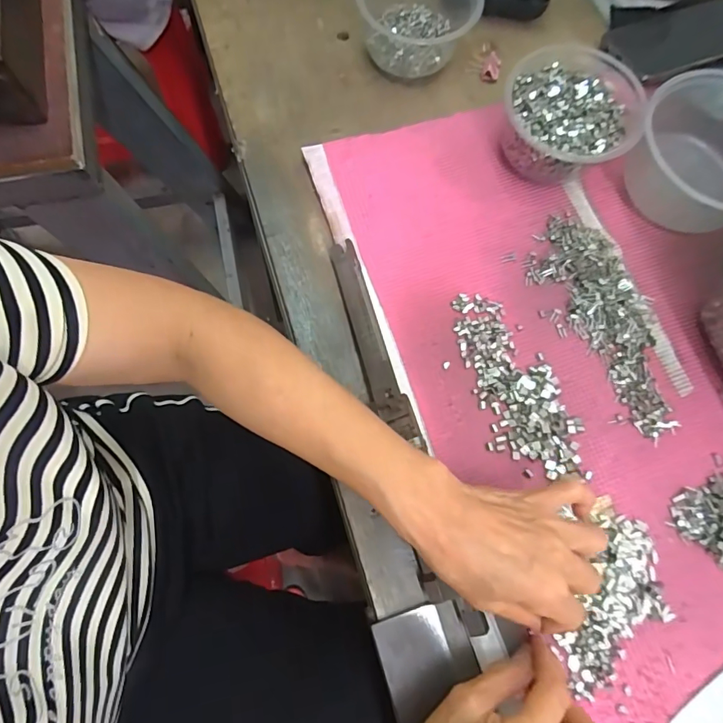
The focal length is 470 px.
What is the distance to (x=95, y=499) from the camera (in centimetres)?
27.4

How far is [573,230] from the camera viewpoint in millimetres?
430

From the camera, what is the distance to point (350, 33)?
0.485 m

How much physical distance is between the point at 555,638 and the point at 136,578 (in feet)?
1.110

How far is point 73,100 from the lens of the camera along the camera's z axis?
0.491 metres

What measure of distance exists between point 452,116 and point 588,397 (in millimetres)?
292

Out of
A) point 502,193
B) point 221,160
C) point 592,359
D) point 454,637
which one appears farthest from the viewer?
point 221,160

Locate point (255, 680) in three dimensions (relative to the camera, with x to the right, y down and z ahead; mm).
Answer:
(-114, 339, 488)

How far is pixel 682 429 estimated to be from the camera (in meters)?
0.394

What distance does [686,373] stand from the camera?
409 millimetres

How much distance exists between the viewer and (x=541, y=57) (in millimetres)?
411

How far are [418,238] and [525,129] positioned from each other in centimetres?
12.1

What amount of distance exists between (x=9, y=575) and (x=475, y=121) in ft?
1.661

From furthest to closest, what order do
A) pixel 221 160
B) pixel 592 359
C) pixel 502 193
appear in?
pixel 221 160, pixel 502 193, pixel 592 359

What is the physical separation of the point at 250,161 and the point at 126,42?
69.6 centimetres

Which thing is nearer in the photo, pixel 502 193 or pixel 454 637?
pixel 454 637

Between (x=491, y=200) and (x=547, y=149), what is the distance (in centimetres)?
6.2

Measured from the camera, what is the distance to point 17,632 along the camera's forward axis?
0.238 m

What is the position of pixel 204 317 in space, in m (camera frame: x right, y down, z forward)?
(-0.110, -0.031, 0.315)

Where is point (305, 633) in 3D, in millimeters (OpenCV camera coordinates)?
(-65, 305, 520)

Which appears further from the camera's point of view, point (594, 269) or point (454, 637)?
point (594, 269)

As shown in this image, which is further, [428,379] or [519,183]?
[519,183]

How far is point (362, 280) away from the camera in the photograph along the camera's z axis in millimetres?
399
